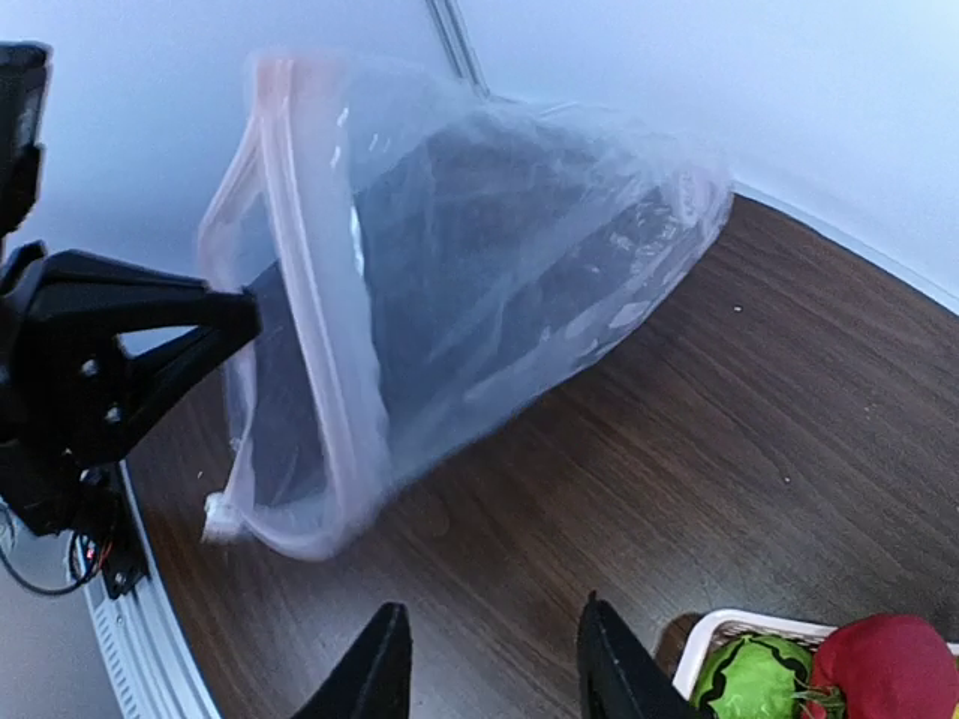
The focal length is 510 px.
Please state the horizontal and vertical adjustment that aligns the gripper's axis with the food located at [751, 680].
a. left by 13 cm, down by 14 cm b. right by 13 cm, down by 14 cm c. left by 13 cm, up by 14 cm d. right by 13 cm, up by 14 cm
b
